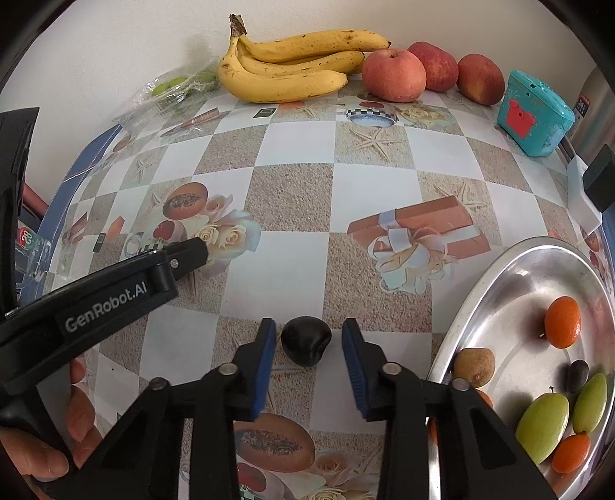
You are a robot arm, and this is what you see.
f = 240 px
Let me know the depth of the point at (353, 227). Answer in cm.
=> About 15.0 centimeters.
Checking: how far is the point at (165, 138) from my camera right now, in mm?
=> Looks like 240 millimeters.
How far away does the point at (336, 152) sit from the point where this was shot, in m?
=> About 0.176 meters.
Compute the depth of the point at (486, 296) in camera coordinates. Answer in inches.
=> About 3.7 inches.
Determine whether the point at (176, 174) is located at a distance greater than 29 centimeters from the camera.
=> No.
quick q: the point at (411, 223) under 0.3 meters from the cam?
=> Yes.
